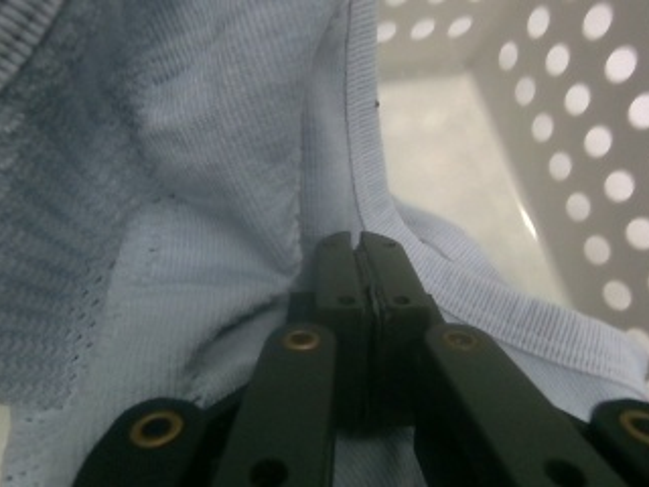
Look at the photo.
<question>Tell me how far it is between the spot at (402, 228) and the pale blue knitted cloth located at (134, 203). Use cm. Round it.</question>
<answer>7</answer>
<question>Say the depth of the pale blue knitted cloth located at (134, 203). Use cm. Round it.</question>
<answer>9</answer>
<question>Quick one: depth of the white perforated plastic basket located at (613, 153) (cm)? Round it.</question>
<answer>13</answer>
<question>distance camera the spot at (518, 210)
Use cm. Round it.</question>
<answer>16</answer>
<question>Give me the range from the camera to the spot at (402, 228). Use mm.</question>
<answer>125</answer>
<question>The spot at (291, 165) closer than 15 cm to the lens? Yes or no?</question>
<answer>yes</answer>
